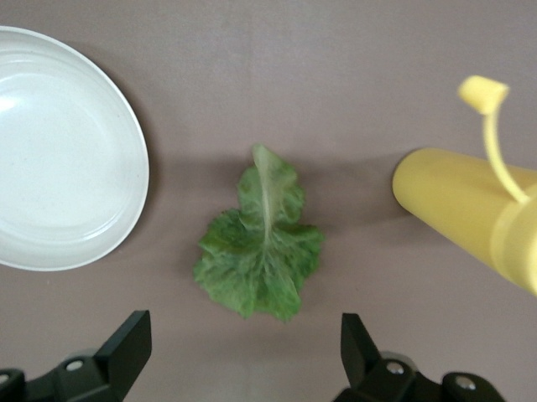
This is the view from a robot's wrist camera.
**Question:** is the leaf over 23 cm wide
**Answer:** no

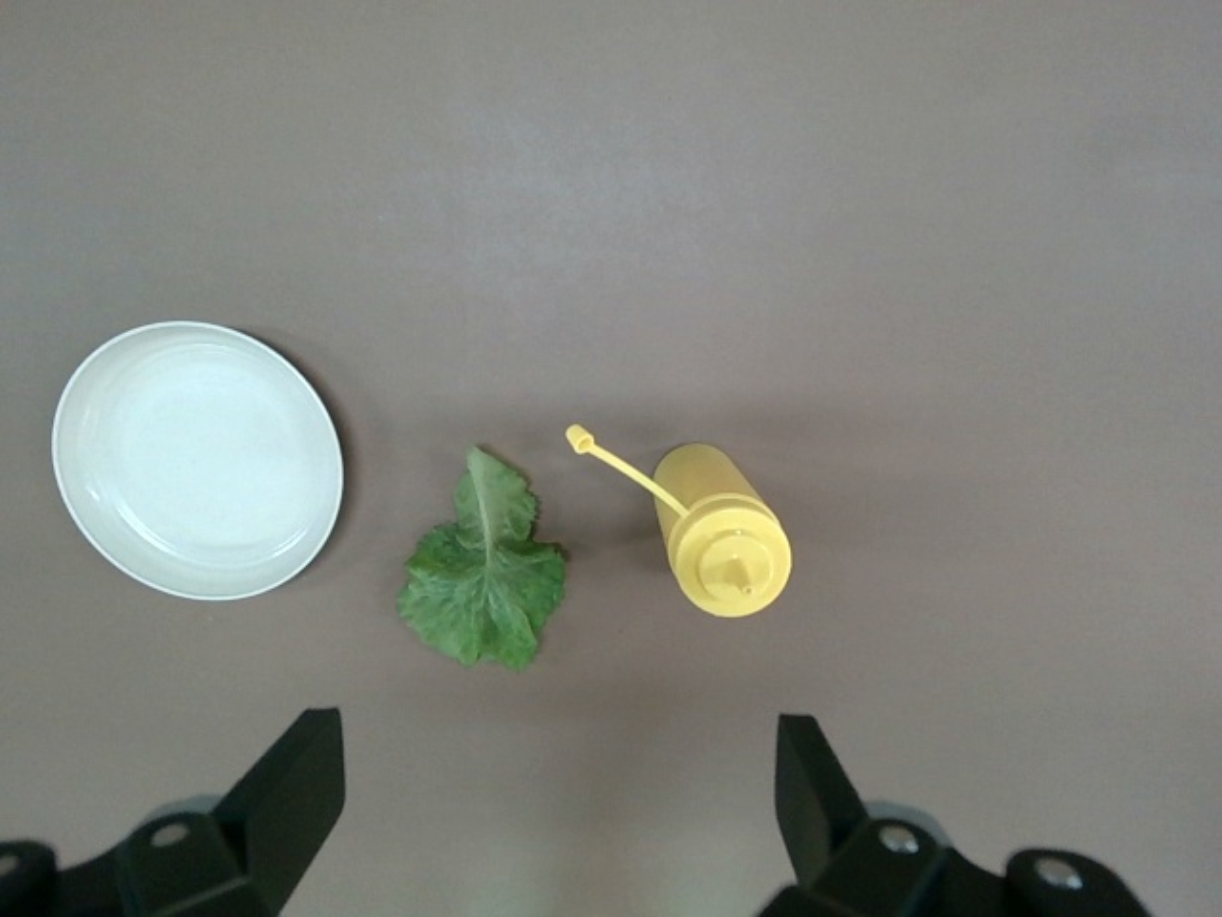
**Question:** is the green lettuce leaf over 20 cm wide
**Answer:** no

